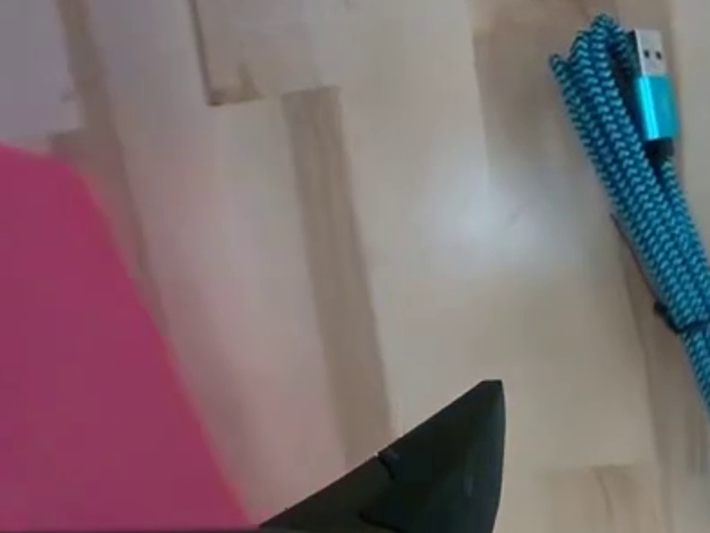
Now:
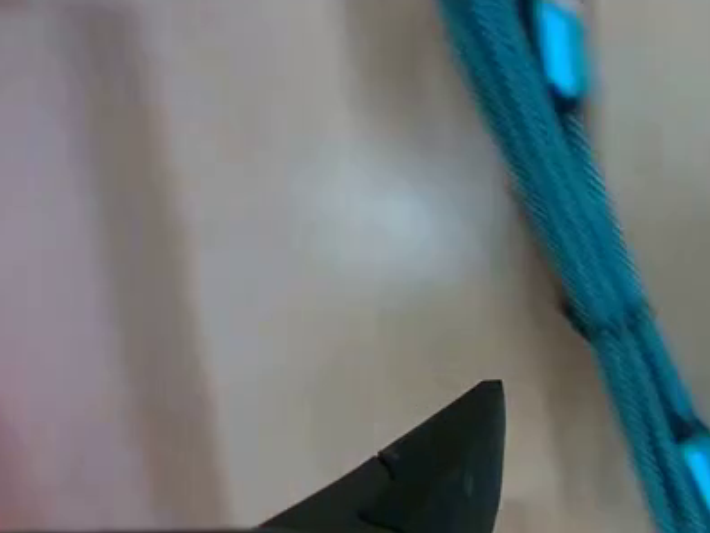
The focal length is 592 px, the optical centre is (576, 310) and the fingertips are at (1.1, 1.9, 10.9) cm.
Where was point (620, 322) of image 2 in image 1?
[703, 319]
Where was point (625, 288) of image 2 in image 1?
[707, 291]
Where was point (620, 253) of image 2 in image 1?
[702, 263]
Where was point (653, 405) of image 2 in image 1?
out of view
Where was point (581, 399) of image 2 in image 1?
[673, 383]
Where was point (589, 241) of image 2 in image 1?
[676, 254]
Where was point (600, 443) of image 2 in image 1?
[688, 421]
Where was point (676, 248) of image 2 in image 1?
out of view
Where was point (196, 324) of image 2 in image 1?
[373, 317]
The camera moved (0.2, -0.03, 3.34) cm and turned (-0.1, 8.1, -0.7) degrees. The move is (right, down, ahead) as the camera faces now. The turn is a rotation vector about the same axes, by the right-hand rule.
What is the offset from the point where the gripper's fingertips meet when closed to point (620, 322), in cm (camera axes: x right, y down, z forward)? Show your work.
Match in image 1: (703, 319)
Lens distortion: small
With the camera's turn undone = (703, 319) rotated by (0.1, -8.1, 0.7) degrees = (617, 319)
Disparity in x = 617 − 620 = -3 px, too small to triangulate
Depth by eye ≈ 13.5 cm
Right of the camera = (x − centre x) × depth ÷ focal length = (620 − 576) × 13.5 ÷ 592 = 1.0 cm
Down from the camera = (y − centre y) × depth ÷ focal length = (322 − 310) × 13.5 ÷ 592 = 0.3 cm
Offset = (right, down, depth) − fingertips = (1.0, 0.3, 13.5) − (1.1, 1.9, 10.9) = (-0.1, -1.6, 2.6) cm
Would closing now pinch that exact spot? no
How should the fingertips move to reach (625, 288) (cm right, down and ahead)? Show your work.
Match in image 1: (707, 291)
Lens distortion: small
With the camera's turn undone = (707, 291) rotated by (0.1, -8.1, 0.7) degrees = (622, 291)
Disparity in x = 622 − 625 = -3 px, too small to triangulate
Depth by eye ≈ 13.5 cm
Right of the camera = (x − centre x) × depth ÷ focal length = (625 − 576) × 13.5 ÷ 592 = 1.1 cm
Down from the camera = (y − centre y) × depth ÷ focal length = (288 − 310) × 13.5 ÷ 592 = -0.5 cm
Offset = (right, down, depth) − fingertips = (1.1, -0.5, 13.5) − (1.1, 1.9, 10.9) = (0.0, -2.4, 2.6) cm
Would closing now pinch that exact spot? no
